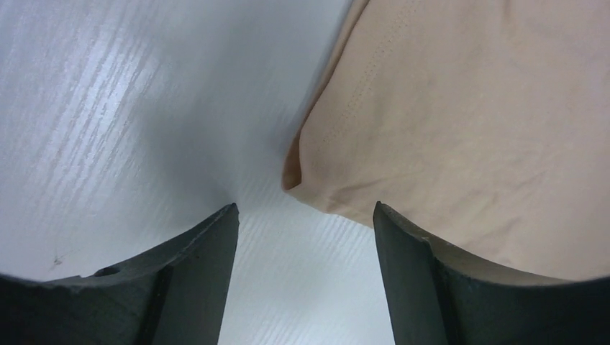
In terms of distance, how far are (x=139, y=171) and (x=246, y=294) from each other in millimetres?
87

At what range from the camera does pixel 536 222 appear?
24.1 cm

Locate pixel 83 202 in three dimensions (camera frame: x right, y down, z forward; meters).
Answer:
(-0.094, 0.012, 0.128)

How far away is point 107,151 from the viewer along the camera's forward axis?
12.4cm

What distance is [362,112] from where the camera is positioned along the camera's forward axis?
0.157 metres

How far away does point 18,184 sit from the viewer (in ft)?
0.387

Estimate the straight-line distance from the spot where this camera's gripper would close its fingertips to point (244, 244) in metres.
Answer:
0.038

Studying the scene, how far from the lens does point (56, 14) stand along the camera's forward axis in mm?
105

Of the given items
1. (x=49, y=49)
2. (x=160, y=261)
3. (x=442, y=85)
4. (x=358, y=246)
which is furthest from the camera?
(x=358, y=246)

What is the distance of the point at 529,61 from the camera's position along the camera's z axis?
18.2 centimetres

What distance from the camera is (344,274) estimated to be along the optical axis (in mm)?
191

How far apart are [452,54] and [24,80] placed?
0.609 ft

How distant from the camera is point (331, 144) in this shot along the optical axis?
0.515 feet

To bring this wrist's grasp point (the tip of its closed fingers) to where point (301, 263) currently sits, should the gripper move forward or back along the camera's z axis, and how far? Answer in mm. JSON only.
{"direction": "forward", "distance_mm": 28}

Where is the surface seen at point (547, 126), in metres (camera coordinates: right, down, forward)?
(0.160, -0.032, 0.207)

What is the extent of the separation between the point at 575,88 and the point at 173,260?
256 millimetres

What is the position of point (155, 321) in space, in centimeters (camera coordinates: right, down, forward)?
(-3.4, 3.2, 6.7)

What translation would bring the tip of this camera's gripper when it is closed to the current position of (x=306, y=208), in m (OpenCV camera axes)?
(0.000, 0.000, 0.016)

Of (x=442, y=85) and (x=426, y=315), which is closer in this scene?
(x=426, y=315)

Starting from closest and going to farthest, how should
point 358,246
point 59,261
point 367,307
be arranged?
point 59,261 → point 358,246 → point 367,307

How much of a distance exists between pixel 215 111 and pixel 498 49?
15.6cm

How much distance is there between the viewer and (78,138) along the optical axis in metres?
0.119

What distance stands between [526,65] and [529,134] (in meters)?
0.046

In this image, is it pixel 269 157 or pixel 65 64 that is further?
pixel 269 157

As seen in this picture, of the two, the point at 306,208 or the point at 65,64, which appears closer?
the point at 65,64

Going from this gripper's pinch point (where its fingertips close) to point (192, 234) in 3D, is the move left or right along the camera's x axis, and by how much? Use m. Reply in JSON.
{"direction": "left", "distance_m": 0.037}

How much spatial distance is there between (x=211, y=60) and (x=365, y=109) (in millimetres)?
76
